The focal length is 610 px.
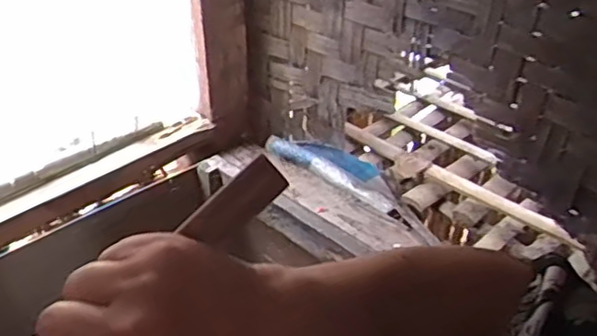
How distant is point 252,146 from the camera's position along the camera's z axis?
1.096 metres

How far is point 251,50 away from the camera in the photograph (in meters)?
1.020

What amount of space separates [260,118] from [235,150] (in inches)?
2.91

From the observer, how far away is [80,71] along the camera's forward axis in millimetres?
1006

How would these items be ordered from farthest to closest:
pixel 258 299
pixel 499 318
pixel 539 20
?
1. pixel 539 20
2. pixel 499 318
3. pixel 258 299

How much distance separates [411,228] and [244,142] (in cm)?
36.2

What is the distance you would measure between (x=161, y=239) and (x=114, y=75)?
0.825 metres

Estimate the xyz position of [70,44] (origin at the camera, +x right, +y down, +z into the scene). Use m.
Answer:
(-0.376, -0.203, 0.995)

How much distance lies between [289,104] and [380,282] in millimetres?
743

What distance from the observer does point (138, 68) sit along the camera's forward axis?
1022 mm

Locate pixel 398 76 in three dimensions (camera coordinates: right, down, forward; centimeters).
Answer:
(13.7, -12.5, 85.5)

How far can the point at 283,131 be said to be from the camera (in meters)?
1.074

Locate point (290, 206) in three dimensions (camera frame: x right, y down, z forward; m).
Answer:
(-0.011, 0.052, 0.815)

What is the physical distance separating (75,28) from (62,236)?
0.346 meters

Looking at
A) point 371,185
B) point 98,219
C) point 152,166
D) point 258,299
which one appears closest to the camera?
point 258,299

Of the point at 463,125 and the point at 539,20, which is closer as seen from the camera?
the point at 539,20

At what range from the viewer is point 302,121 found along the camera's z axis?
1039mm

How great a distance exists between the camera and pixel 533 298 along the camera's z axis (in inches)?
13.04

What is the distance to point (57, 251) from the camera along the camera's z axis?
0.861m

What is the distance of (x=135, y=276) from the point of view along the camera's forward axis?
0.237 metres

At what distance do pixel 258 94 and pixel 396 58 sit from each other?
298 millimetres

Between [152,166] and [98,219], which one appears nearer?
[98,219]

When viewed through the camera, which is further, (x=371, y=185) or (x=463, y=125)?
(x=463, y=125)
